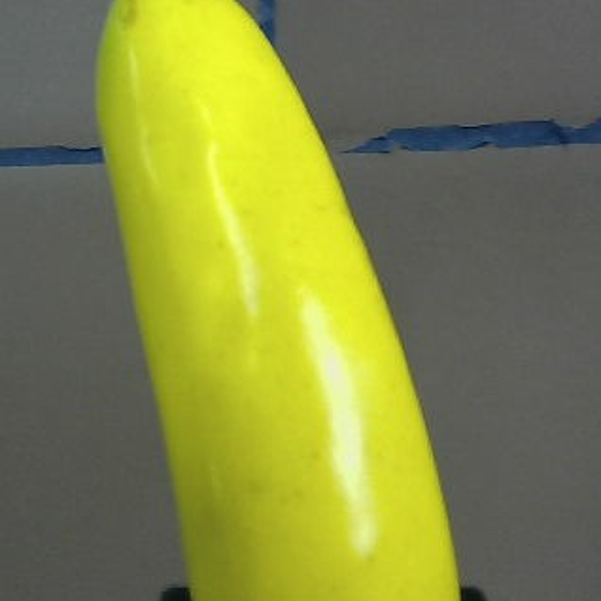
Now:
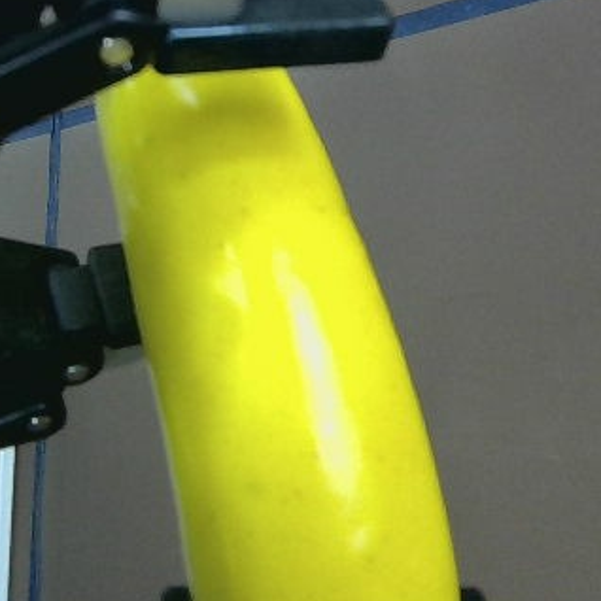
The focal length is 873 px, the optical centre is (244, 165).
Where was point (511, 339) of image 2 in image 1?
[13, 418]
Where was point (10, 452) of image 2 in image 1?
out of view
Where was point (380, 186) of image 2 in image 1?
out of view
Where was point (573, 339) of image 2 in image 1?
[49, 424]
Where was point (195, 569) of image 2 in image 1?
moved
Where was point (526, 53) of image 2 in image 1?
[58, 204]
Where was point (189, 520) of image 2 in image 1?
moved
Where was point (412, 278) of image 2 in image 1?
out of view
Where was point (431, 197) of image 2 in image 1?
out of view
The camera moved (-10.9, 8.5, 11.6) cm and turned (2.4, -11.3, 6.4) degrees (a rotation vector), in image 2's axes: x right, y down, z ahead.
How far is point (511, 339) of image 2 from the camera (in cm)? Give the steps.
Same point in image 1: (13, 418)
Lens distortion: small
With the camera's turn undone = (13, 418) rotated by (-2.4, 11.3, -6.4) degrees = (219, 465)
Shift in x = 219 - 511 = -292 px
Pixels from centre = 219 - 244 = -25 px
Depth = (focal length × move right - pixels from centre × move ahead) / shift = (873 × (-10.9) - (-25) × 11.6) / (-292) = (-9515.7 - (-290)) / (-292) = -9225.7 / (-292) = 31.6 cm
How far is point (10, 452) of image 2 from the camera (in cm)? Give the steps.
Same point in image 1: out of view, so can't triangulate
Depth ≈ 48.5 cm
